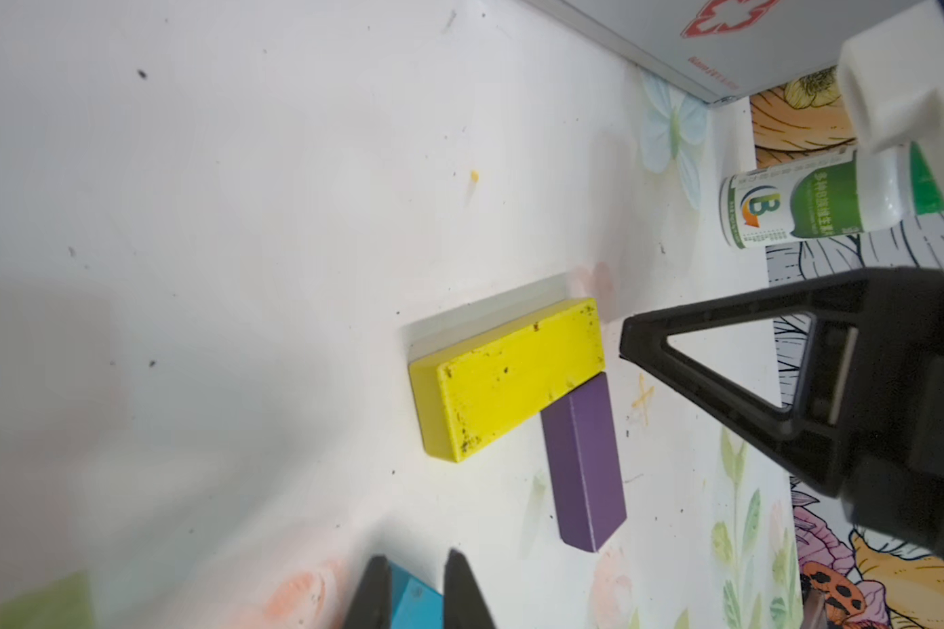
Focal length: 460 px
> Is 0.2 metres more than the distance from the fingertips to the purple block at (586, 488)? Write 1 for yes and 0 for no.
1
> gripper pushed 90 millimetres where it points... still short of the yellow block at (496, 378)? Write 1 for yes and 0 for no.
0
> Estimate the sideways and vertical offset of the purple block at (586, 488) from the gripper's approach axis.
0.064 metres right, 0.044 metres down
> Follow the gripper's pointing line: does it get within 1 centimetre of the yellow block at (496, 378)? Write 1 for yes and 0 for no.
0
